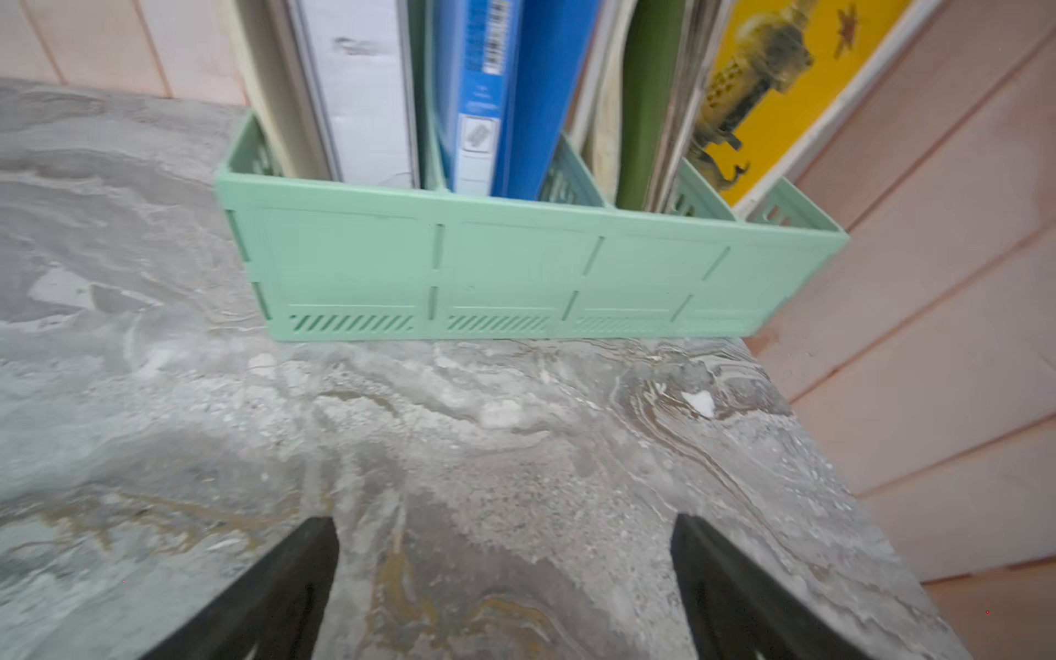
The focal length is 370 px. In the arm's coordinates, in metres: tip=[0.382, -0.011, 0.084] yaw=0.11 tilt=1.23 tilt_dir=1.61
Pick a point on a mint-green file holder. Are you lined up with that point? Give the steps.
Mint-green file holder: pixel (513, 273)
Going straight down, the gripper lands at: (473, 595)
Gap right in the picture ≈ 0.004 m
Gap up in the picture ≈ 0.118 m
Picture right, in the arm's axes = (cos(yaw), sin(yaw)) = (cos(0.11), sin(0.11)) = (0.994, 0.110)
Picture up, in the arm's axes = (-sin(yaw), cos(yaw)) = (-0.110, 0.994)
Move = gap right · picture right + gap up · picture up = 0.004 · (0.994, 0.110) + 0.118 · (-0.110, 0.994) = (-0.009, 0.118) m
Goal = tip + move = (0.382, -0.011) + (-0.009, 0.118) = (0.373, 0.107) m
Length of the move = √((-0.009)² + 0.118²) = 0.118 m
Lined up (within 0.02 m)? 0.118 ≥ 0.02, so no
